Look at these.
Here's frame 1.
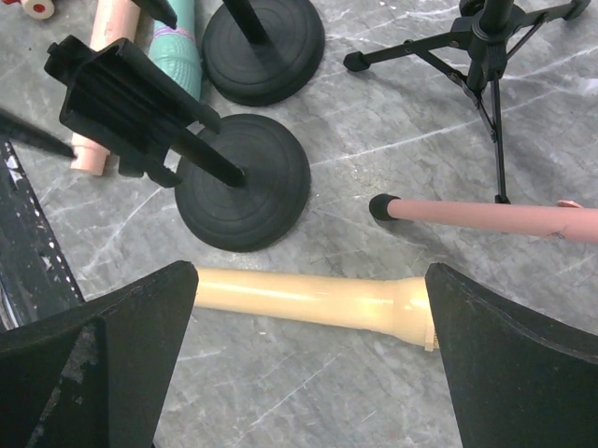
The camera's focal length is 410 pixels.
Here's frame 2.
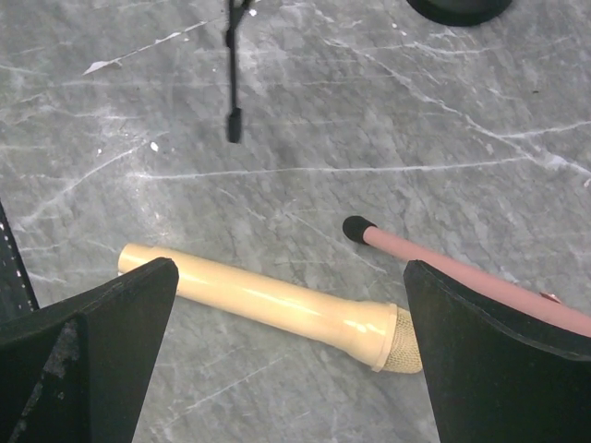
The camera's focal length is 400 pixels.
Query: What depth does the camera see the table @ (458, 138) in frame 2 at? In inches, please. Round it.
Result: 13
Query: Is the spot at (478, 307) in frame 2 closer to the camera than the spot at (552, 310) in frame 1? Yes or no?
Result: yes
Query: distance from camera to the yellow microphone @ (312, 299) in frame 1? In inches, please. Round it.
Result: 11
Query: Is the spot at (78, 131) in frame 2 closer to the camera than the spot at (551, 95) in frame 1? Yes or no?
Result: no
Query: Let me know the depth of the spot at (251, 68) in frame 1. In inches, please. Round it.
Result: 13
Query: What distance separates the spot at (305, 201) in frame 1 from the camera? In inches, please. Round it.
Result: 13
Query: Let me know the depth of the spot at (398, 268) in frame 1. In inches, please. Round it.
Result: 12
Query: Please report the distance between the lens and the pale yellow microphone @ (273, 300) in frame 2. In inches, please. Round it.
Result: 11
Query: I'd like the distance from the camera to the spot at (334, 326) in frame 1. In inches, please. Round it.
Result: 12
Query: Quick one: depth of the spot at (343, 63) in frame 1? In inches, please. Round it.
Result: 13
